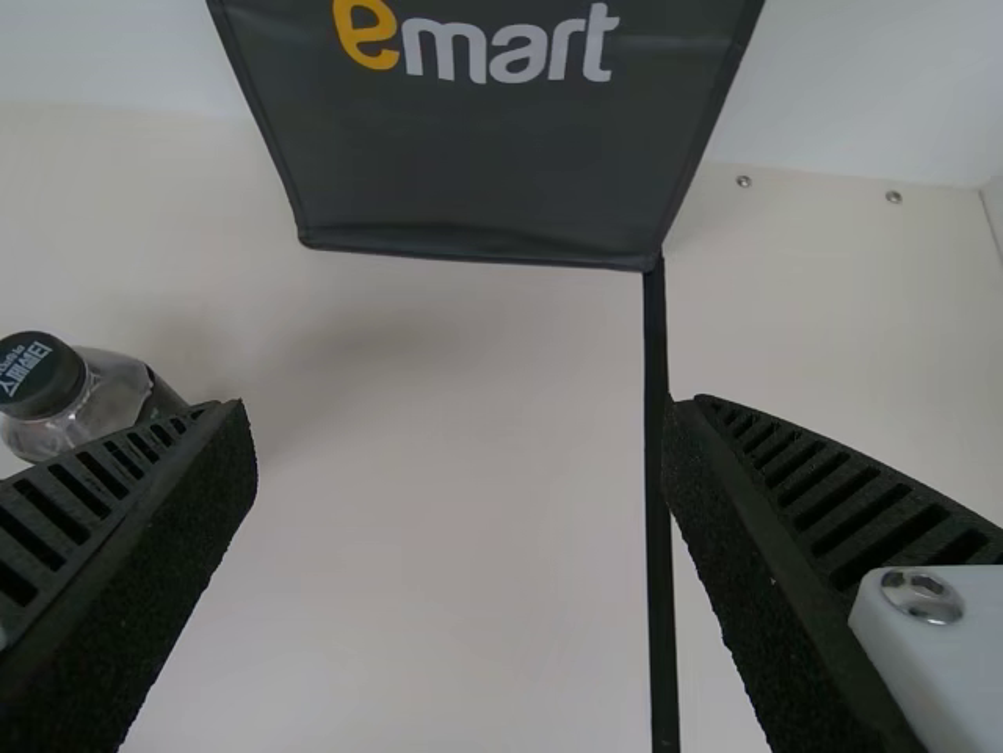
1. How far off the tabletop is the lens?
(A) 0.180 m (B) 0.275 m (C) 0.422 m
C
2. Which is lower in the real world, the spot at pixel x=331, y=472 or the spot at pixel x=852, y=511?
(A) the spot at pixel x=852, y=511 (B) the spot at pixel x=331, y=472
B
